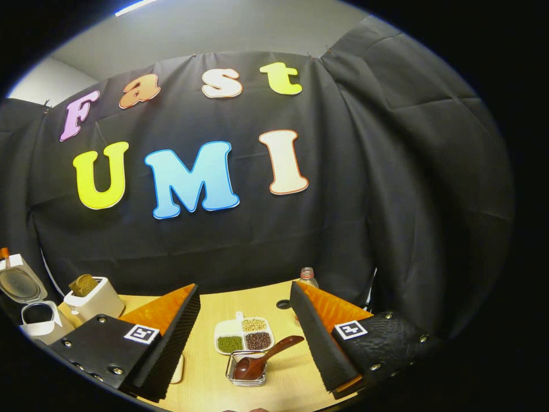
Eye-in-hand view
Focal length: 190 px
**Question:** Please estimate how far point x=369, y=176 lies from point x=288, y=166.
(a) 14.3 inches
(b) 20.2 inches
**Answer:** (a) 14.3 inches

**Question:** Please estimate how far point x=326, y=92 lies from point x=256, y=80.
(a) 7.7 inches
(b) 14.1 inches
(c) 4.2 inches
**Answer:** (b) 14.1 inches

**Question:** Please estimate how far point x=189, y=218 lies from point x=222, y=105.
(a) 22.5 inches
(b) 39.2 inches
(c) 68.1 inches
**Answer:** (a) 22.5 inches

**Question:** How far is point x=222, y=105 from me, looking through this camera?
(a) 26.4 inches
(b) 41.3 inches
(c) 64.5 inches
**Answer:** (a) 26.4 inches

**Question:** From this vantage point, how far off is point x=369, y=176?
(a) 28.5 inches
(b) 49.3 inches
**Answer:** (a) 28.5 inches

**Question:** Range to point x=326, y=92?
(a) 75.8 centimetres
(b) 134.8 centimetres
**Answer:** (a) 75.8 centimetres

